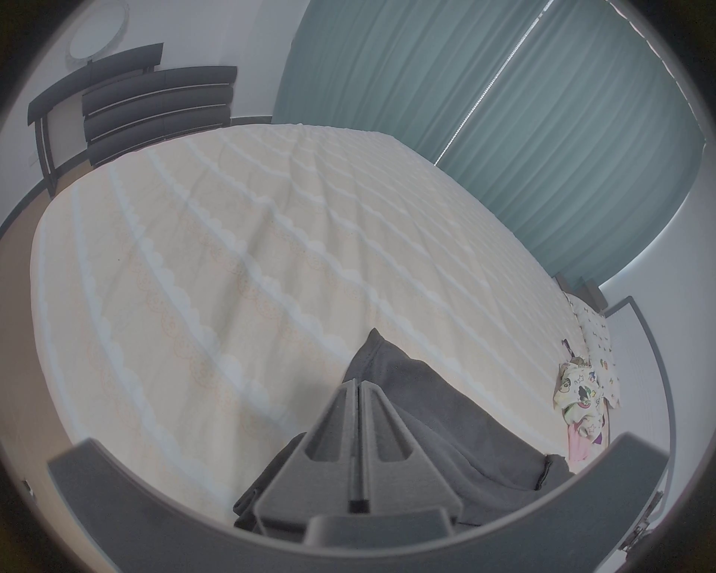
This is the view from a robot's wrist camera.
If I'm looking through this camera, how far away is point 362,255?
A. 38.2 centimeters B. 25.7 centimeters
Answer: B. 25.7 centimeters
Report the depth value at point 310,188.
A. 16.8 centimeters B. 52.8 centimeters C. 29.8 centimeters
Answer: C. 29.8 centimeters
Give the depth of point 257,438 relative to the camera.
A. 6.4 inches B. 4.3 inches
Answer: B. 4.3 inches
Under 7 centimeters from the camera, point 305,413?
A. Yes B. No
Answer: B. No
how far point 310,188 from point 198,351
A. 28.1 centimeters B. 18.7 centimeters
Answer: A. 28.1 centimeters
